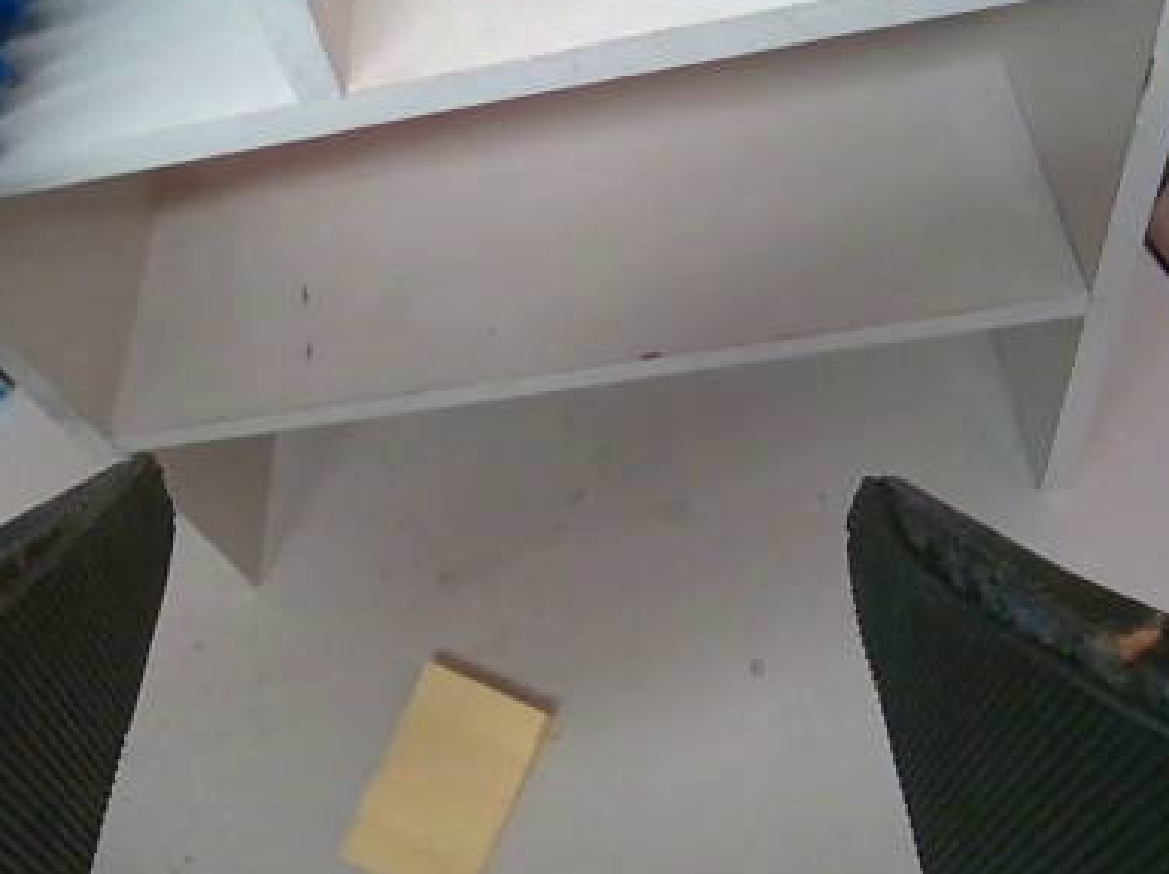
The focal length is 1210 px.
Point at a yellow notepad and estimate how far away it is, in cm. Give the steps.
Location: (469, 738)
Opposite edges: (384, 759), (505, 815)
Apparent size = sqrt((505 - 384)^2 + (815 - 759)^2) = 133 px
Physical size ≈ 5.0 cm
Depth = focal length * physical size / apparent size = 1210 * 5.0 / 133 = 45.5 cm
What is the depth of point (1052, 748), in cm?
9.4
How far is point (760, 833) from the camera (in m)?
0.401
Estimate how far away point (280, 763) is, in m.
0.454
